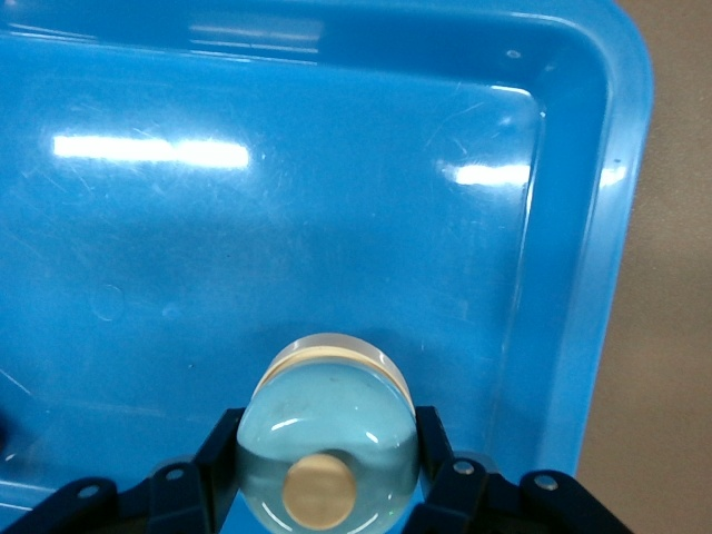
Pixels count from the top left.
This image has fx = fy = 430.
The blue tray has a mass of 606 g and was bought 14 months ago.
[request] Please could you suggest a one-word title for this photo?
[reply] Grasp
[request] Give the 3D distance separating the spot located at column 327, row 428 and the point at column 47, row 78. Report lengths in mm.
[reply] 182mm
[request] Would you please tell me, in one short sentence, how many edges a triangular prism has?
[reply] A triangular prism has nine edges.
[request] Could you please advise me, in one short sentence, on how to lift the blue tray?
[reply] Hold it by opposite edges and keep it level so that nothing slides off.
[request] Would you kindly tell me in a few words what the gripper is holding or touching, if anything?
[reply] A rounded, see-through object with a cream disc
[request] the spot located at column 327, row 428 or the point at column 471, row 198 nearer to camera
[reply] The spot located at column 327, row 428
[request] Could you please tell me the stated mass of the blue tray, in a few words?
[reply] 606 g
